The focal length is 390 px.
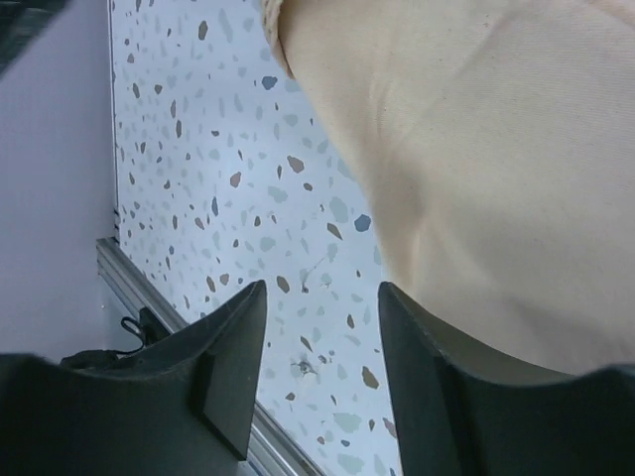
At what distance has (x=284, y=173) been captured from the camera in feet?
1.10

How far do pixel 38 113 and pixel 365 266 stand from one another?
55.7cm

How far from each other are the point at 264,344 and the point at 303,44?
12.45 inches

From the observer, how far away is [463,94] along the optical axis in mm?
147

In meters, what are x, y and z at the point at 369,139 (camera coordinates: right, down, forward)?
(0.020, -0.048, 0.178)

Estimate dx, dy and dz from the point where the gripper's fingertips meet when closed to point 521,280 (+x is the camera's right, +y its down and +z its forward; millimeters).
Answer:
(78, -4, 2)

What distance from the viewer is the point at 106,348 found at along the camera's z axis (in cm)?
82.6

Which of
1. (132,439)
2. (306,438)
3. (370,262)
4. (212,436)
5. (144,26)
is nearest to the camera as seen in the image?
(132,439)

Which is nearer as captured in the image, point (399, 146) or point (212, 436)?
point (212, 436)

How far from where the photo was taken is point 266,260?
1.243 ft

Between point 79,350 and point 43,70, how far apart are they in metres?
0.54

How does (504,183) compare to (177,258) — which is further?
(177,258)

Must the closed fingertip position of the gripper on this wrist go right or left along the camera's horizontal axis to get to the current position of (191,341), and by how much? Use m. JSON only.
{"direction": "left", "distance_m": 0.029}

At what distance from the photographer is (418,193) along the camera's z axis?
17.7cm

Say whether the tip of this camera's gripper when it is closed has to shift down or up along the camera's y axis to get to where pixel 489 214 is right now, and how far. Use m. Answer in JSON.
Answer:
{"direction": "up", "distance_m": 0.029}

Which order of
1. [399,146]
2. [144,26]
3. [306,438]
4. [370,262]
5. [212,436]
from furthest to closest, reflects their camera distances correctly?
[144,26] → [306,438] → [370,262] → [399,146] → [212,436]

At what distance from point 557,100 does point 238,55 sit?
0.951 feet

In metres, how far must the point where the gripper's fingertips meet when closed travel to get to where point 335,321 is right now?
0.19

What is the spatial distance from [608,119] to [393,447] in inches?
11.23

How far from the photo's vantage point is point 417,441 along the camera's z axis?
0.09 meters

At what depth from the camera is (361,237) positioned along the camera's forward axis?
0.29 meters

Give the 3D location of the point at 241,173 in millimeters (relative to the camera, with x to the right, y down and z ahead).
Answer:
(-81, -69, 376)

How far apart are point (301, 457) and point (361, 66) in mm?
391

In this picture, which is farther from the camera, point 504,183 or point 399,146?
point 399,146

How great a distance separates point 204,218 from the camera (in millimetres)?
441

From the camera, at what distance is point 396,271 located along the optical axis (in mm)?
197

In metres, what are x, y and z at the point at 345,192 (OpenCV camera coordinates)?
(0.015, -0.038, 0.292)
